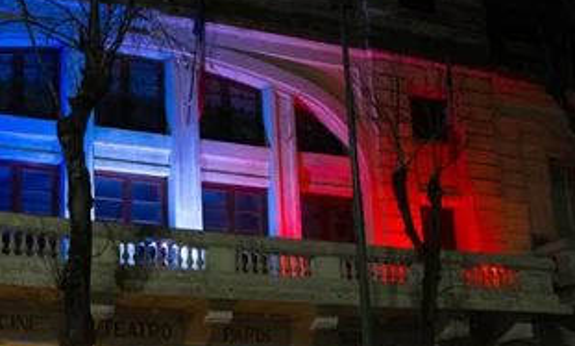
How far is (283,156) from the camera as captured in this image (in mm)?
25142

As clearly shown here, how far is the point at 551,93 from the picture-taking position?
2523cm

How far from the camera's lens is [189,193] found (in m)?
23.5

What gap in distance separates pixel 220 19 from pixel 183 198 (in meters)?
4.28

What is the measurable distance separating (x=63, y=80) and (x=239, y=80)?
14.1 feet

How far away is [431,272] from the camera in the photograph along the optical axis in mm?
21711

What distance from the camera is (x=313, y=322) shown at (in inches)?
892

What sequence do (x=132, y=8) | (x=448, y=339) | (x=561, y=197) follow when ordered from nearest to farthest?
1. (x=132, y=8)
2. (x=448, y=339)
3. (x=561, y=197)

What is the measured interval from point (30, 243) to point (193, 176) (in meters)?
4.91

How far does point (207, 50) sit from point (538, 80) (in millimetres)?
9135

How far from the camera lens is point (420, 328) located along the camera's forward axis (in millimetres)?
24238

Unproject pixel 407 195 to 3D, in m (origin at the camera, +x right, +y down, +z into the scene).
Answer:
(2.66, 0.50, 24.63)

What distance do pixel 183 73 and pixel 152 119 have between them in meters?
1.35

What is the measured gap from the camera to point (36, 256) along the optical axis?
63.5ft

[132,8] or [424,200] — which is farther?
[424,200]

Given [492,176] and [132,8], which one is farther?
[492,176]

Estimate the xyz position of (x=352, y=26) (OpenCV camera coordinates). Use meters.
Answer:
(1.56, -3.57, 26.77)

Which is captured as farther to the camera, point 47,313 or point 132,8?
point 47,313

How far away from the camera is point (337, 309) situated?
74.8 feet

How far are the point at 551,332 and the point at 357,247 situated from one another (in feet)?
29.2

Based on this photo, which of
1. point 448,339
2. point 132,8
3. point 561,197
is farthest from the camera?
point 561,197

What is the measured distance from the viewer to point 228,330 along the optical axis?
22.6m

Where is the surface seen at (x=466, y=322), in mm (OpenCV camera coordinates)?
(3859, 3253, 24046)
